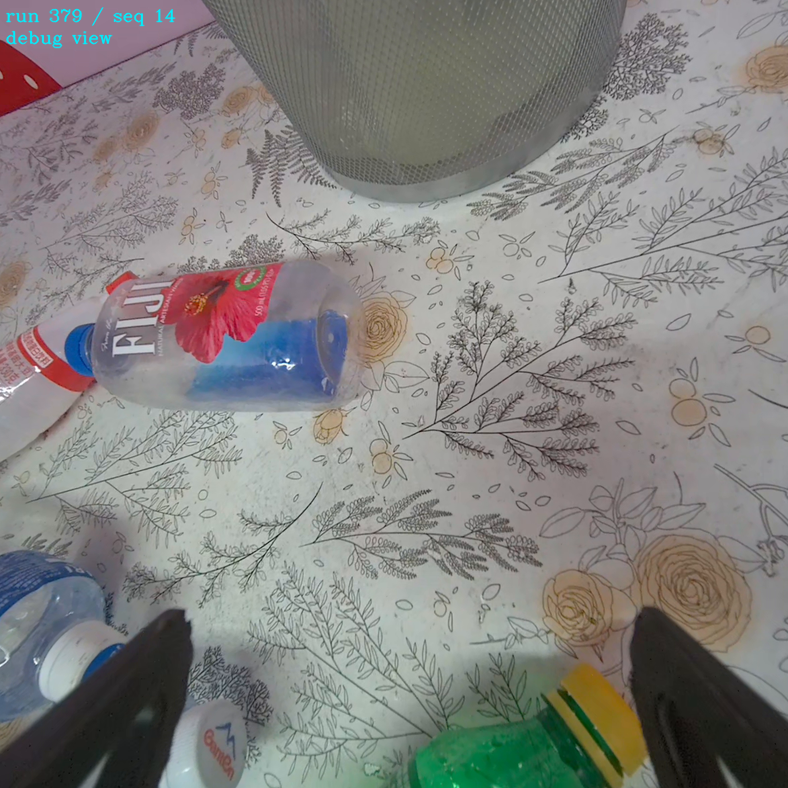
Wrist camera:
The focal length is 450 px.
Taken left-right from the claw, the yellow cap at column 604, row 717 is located 0.062 m right.
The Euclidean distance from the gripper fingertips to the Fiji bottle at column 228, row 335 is 0.151 m.
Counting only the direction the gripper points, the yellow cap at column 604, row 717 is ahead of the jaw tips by 0.024 m.
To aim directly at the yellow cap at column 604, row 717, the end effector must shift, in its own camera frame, down.
